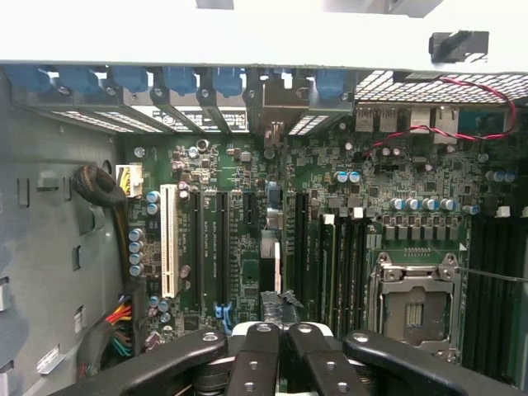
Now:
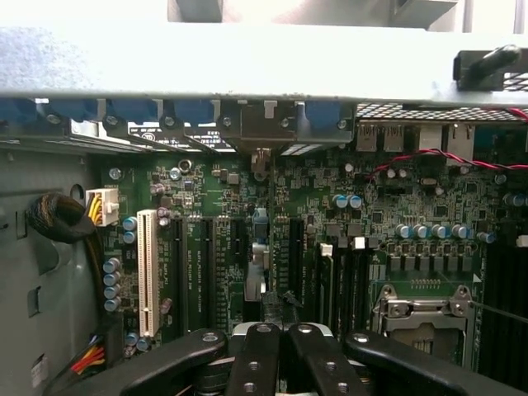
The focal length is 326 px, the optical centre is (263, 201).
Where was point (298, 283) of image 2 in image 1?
[303, 251]
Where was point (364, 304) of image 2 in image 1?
[362, 270]
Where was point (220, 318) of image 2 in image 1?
[233, 283]
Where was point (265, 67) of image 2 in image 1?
[290, 43]
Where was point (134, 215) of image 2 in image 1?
[157, 189]
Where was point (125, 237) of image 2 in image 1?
[149, 208]
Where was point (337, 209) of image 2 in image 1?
[337, 184]
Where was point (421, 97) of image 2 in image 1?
[405, 67]
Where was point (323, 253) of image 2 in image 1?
[326, 222]
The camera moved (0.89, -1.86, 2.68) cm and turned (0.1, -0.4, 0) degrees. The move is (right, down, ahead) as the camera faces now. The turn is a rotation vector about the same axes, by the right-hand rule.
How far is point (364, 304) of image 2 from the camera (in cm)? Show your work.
In image 1: (362, 270)
Lens distortion: small
Without the rotation = (362, 270) rotated by (-0.1, 0.4, 0) degrees = (365, 271)
Disparity in y = 271 − 304 = -33 px
Pixels from centre = 271 − 201 = 70 px
Depth = (focal length × move down − pixels from centre × move ahead) ÷ disparity = (326 × (-1.86) − 70 × 2.68) ÷ (-33) = (-606.36 − 187.6) ÷ (-33) = -793.96 ÷ (-33) = 24.1 cm
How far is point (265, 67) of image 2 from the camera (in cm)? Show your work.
In image 1: (290, 43)
Lens distortion: small
Without the rotation = (290, 43) rotated by (-0.1, 0.4, 0) degrees = (292, 44)
Disparity in x = 292 − 265 = 27 px
Pixels from centre = 292 − 263 = 29 px
Depth = (focal length × move right − pixels from centre × move ahead) ÷ disparity = (326 × 0.89 − 29 × 2.68) ÷ 27 = (290.14 − 77.72) ÷ 27 = 212.42 ÷ 27 = 7.9 cm
